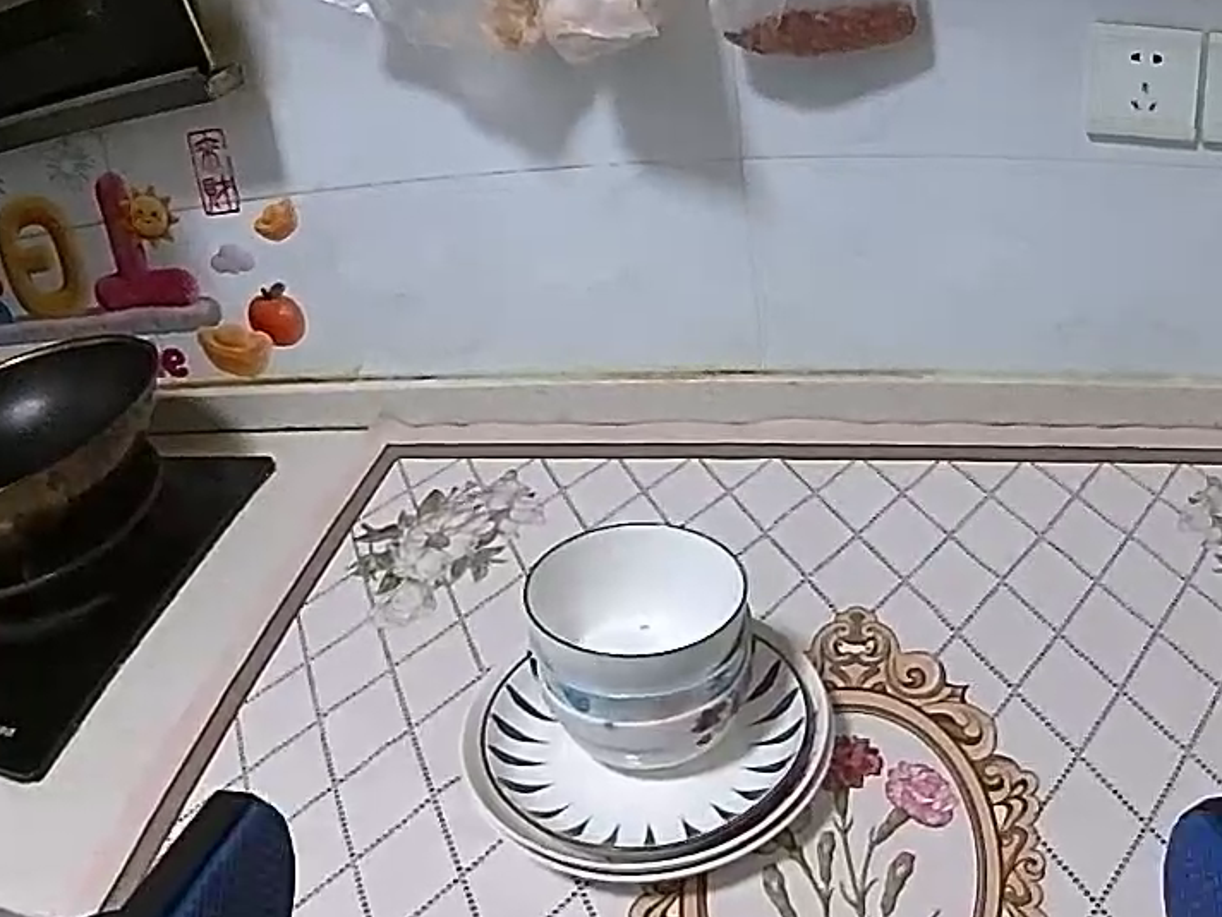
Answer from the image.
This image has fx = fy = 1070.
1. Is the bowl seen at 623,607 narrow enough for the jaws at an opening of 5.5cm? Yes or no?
No
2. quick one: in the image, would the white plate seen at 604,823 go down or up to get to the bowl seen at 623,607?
Up
